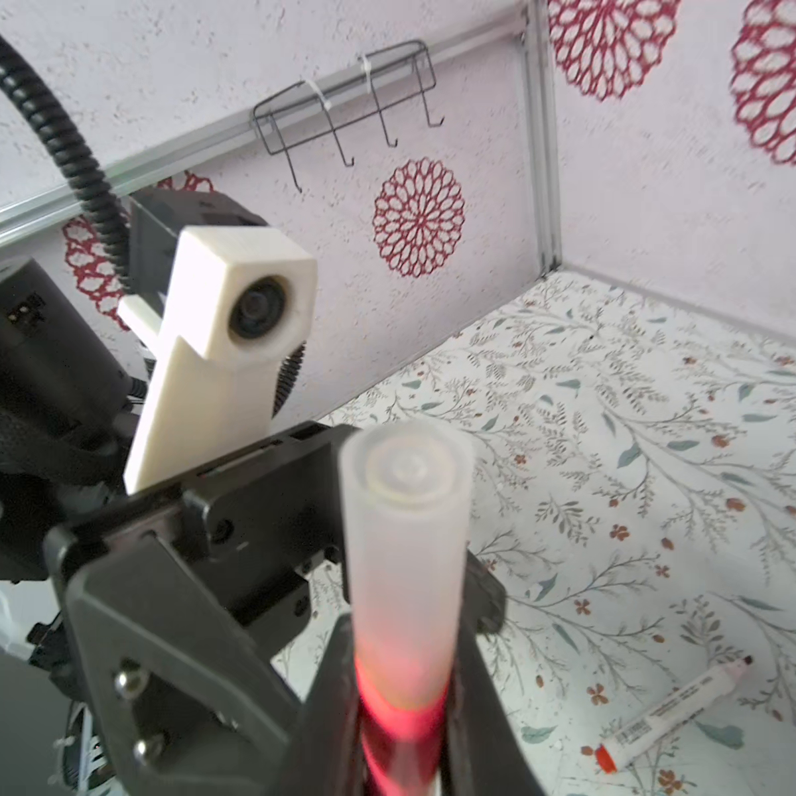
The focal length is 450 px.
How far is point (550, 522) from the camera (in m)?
0.448
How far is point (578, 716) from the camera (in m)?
0.329
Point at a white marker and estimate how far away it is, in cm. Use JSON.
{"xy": [674, 714], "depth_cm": 31.4}
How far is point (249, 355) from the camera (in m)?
0.123
